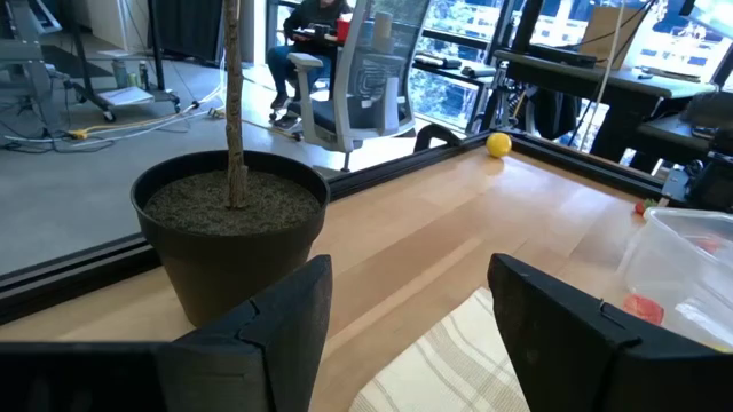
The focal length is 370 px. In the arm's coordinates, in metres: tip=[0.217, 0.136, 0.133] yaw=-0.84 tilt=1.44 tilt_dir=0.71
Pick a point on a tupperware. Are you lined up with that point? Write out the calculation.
Tupperware: pixel (687, 258)
Where the gripper would land, going straight down: below the picture
Offset right in the picture ≈ 0.275 m
Offset up in the picture ≈ 0.170 m
Picture right, in the arm's axes = (cos(yaw), sin(yaw)) = (cos(-0.84), sin(-0.84)) = (0.667, -0.745)
Picture up, in the arm's axes = (-sin(yaw), cos(yaw)) = (0.745, 0.667)
Move = offset right × picture right + offset up × picture up = 0.275 × (0.667, -0.745) + 0.170 × (0.745, 0.667) = (0.310, -0.091) m
Goal = tip + move = (0.217, 0.136) + (0.310, -0.091) = (0.527, 0.045) m
Length of the move = √(0.310² + (-0.091)²) = 0.323 m
Lined up (within 0.02 m)? 0.323 ≥ 0.02, so no
